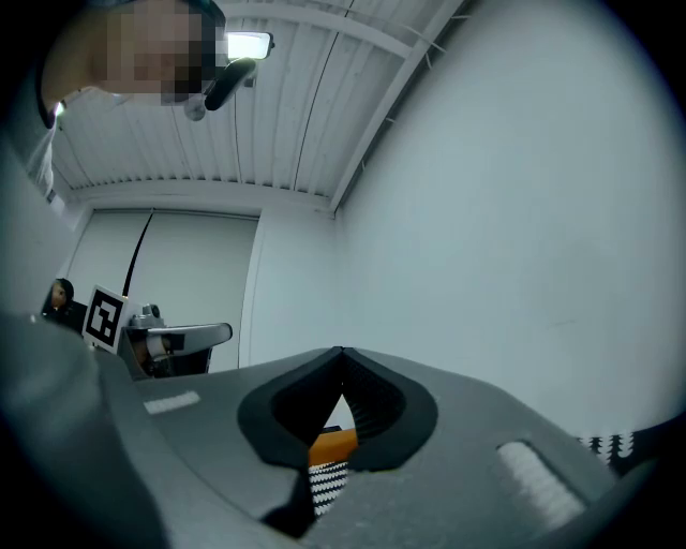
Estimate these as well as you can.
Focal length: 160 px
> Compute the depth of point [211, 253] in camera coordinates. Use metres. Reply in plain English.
In camera coordinates, point [211, 253] has a depth of 1.57 meters.
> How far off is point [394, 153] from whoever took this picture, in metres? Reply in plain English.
In this image, the depth of point [394, 153] is roughly 1.07 meters.
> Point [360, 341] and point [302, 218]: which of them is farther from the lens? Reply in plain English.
Of point [360, 341] and point [302, 218], the one sitting further away is point [302, 218].
